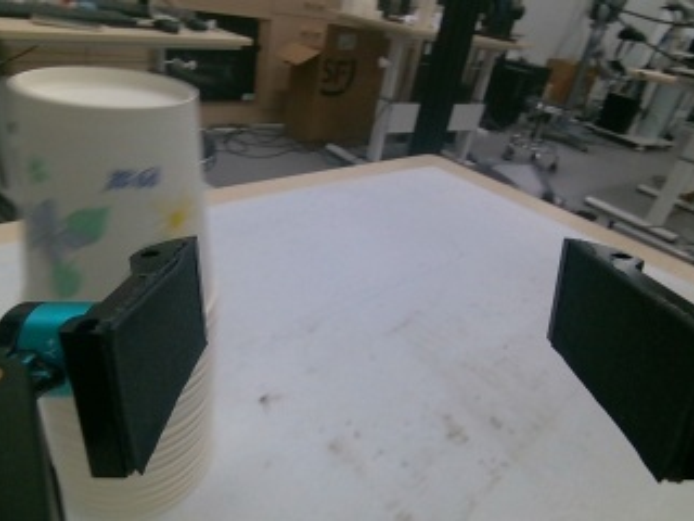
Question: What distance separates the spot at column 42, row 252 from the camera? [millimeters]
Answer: 145 mm

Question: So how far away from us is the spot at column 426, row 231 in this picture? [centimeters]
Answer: 52.5 cm

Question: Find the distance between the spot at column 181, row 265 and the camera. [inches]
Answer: 3.5 in

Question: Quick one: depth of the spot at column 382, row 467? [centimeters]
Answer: 25.5 cm

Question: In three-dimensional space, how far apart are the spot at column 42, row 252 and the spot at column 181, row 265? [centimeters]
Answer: 8.4 cm

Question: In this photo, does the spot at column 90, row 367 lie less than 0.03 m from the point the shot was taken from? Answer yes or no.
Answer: no

